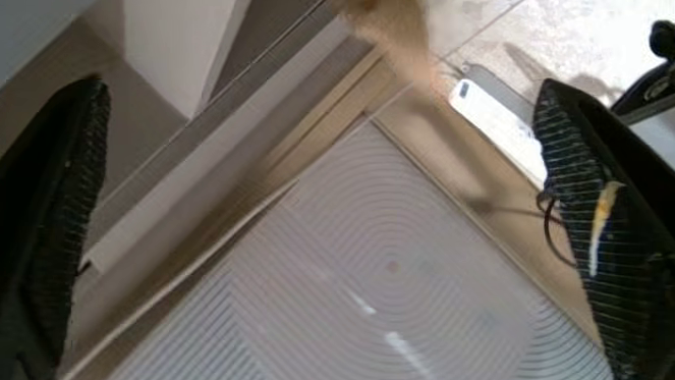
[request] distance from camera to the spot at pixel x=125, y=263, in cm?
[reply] It's about 82 centimeters away.
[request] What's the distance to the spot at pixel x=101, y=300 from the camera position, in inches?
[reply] 32 inches from the camera.
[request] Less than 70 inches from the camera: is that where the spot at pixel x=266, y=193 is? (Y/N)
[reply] Y
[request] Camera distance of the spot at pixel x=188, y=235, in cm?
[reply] Roughly 88 centimeters from the viewpoint.
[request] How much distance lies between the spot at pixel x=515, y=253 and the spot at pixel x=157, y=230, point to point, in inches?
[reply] I'd say 23 inches.
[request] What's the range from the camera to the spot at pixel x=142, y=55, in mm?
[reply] 425 millimeters or so.
